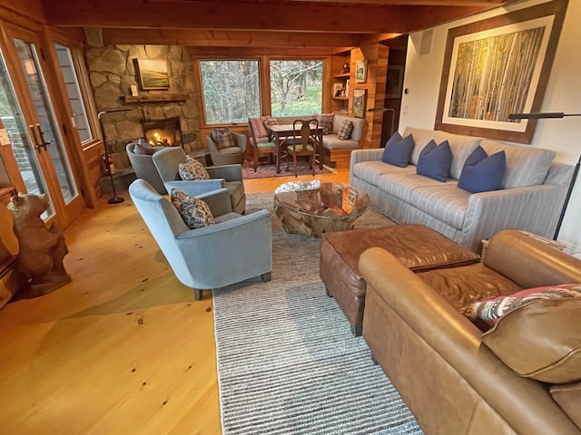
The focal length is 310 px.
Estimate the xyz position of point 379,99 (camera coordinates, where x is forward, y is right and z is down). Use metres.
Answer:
(5.59, 1.61, -2.14)

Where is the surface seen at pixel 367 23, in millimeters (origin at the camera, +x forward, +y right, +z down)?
(4191, 1038, -2634)

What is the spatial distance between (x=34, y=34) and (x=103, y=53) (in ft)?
5.93

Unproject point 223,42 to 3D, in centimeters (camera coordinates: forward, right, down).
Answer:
(541, -116, -306)

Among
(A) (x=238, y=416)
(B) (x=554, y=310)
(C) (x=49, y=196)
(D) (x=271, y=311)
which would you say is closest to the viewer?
(B) (x=554, y=310)

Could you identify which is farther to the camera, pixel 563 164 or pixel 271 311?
pixel 563 164

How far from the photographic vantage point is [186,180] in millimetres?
3010

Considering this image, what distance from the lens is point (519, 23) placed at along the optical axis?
9.37 ft

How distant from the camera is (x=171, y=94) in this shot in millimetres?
5727

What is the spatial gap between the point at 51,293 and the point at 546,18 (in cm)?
461

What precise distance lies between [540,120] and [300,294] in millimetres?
2653

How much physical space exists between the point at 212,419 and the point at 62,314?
140 centimetres

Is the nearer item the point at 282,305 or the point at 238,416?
the point at 238,416

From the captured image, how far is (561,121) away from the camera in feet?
8.67

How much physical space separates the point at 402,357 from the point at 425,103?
3.85 m

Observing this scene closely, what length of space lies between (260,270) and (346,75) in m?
5.52

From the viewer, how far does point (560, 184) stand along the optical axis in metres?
2.56

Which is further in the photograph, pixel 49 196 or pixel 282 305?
pixel 49 196

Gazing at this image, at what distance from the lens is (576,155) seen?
2.58 m

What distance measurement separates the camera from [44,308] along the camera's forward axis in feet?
7.16

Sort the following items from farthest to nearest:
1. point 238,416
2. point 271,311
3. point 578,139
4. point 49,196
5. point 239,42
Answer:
point 239,42 > point 49,196 > point 578,139 > point 271,311 > point 238,416

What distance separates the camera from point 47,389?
159cm

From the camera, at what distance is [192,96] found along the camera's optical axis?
6168 millimetres
